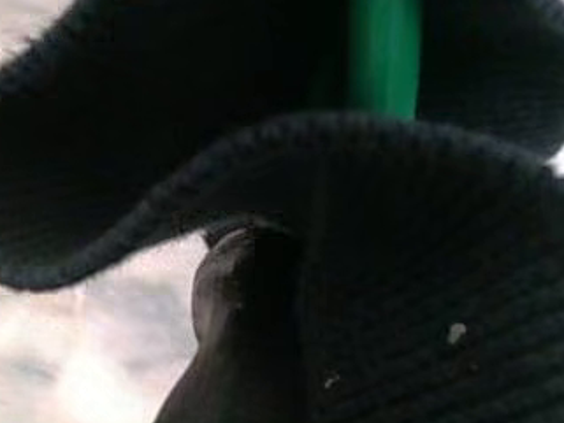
When you look at this picture and think about how far things are from the camera, which would you say is nearer, point (526, 58) or point (125, 402)? Reply in plain English.
=> Pretty sure it's point (526, 58).
What's the camera's distance to point (357, 39)? Reply in plain English.
=> Close to 6.3cm.
Tell me the distance from the camera to point (545, 7). Reply in plain English.
=> I'd say 6.4cm.
Could you tell me how far apart point (545, 7) and point (536, 125) really are? Reply in plain English.
=> Straight line: 1.4cm.
Guess how far point (536, 125) is from the lens. Reply in plain English.
=> I'd say 7.3cm.
What distance is point (487, 325) from the camera at? Reply in plain English.
=> Approximately 6.2cm.
how far point (357, 39) from point (526, 58)
Reply in plain English.
=> It comes to 1.7cm.
